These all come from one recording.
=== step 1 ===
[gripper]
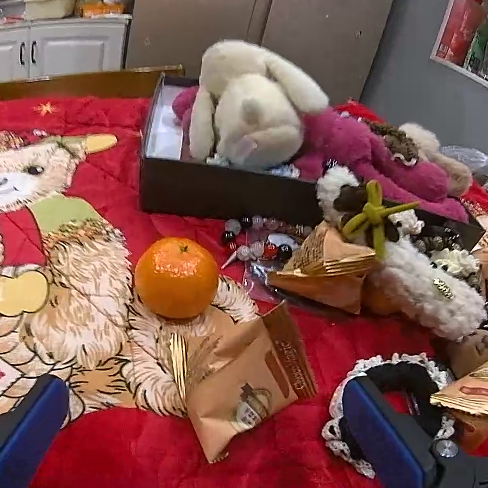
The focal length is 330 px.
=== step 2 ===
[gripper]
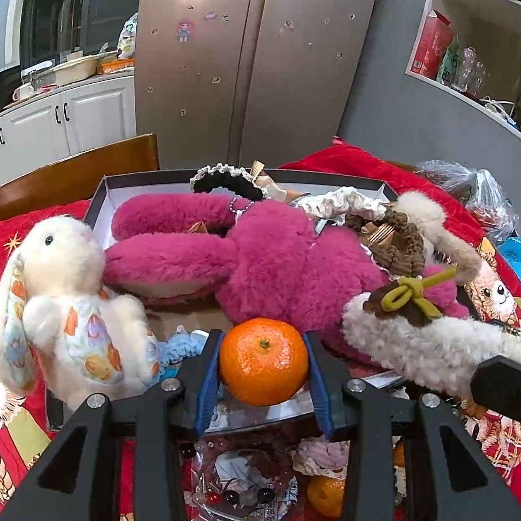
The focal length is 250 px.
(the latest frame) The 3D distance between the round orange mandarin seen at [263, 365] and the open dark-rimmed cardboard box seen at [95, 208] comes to 7.5 inches.
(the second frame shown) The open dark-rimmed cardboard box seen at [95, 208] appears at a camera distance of 7.1 inches.
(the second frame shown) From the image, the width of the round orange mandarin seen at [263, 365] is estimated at 1.4 inches.
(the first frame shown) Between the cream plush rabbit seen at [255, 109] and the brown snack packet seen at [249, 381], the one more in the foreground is the brown snack packet.
